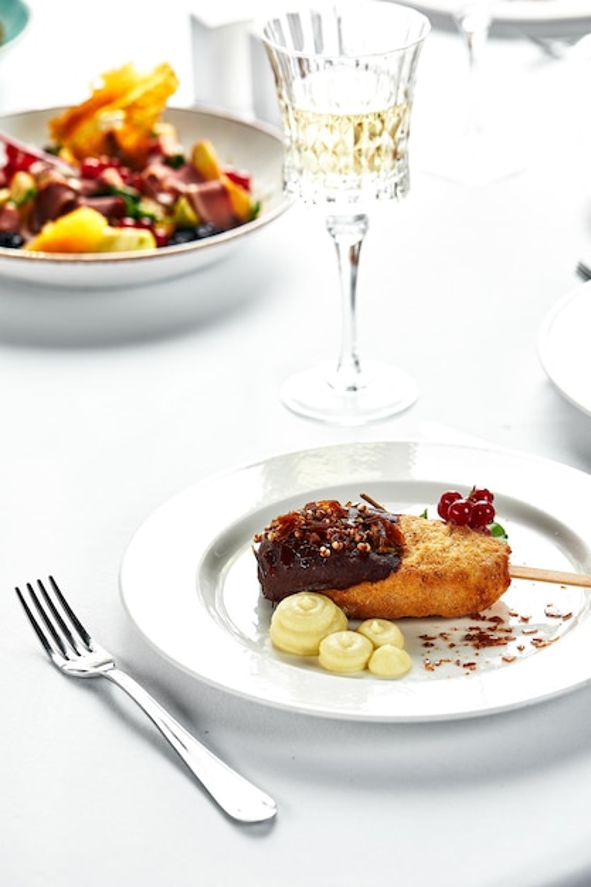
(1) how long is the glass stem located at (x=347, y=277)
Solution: 10.1 cm
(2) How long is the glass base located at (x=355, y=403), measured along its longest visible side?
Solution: 7.8 cm
